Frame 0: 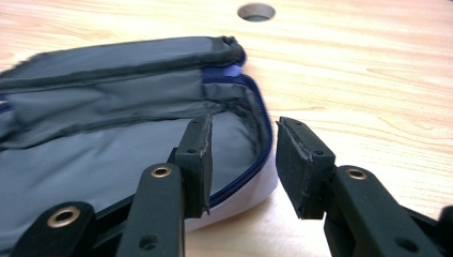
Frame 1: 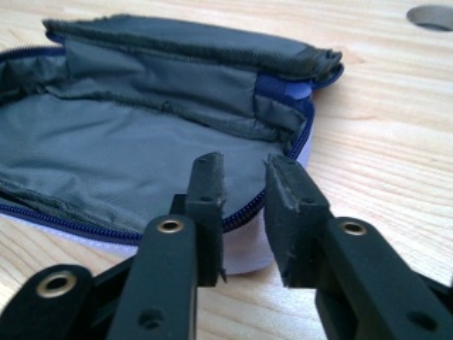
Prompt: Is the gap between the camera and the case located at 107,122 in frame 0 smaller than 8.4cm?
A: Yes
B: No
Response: B: No

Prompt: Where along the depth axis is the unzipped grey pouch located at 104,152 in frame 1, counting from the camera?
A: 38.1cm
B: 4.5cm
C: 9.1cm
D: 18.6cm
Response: D: 18.6cm

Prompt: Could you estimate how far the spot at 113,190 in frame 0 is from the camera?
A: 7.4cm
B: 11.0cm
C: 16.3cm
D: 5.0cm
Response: C: 16.3cm

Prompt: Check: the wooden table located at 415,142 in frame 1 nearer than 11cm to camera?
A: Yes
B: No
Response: B: No

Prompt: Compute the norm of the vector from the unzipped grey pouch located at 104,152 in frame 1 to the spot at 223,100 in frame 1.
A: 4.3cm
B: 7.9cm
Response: B: 7.9cm

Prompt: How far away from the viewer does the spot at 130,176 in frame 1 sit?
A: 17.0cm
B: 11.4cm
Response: A: 17.0cm

